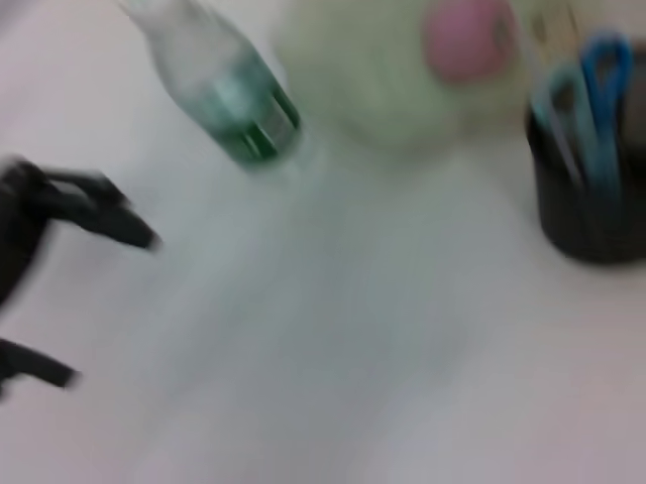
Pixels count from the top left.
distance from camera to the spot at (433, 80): 438 mm.
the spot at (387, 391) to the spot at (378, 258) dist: 88 mm.
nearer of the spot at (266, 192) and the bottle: The bottle.
